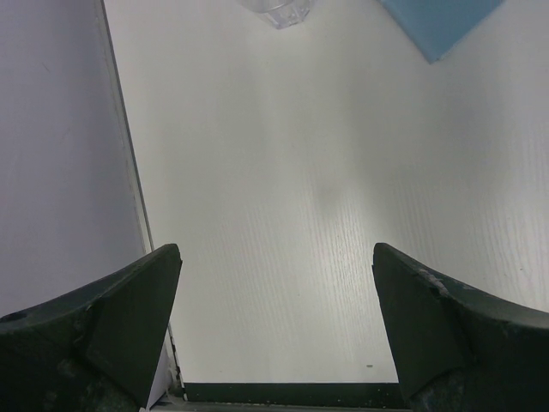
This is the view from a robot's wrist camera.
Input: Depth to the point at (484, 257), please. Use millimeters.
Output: about 301 millimeters
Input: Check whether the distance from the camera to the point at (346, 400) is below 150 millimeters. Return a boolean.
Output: false
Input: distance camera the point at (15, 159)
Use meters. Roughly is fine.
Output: about 0.33 meters
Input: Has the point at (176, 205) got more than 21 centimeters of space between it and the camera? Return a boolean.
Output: true
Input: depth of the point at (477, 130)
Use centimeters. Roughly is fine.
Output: about 29 centimeters
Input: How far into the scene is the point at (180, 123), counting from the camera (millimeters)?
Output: about 380 millimeters
